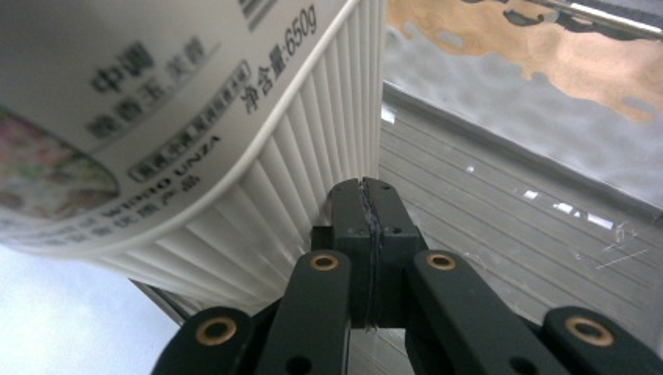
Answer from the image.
Of the point at (641, 75) and the point at (163, 299), the one with the larger depth is the point at (163, 299).
Of the point at (602, 228) and the point at (197, 358), the one with the larger depth is the point at (602, 228).
The point at (404, 197) is at a depth of 17 cm.
Measured in 3D, the distance from the point at (543, 189) to the point at (429, 155) is 6 cm.
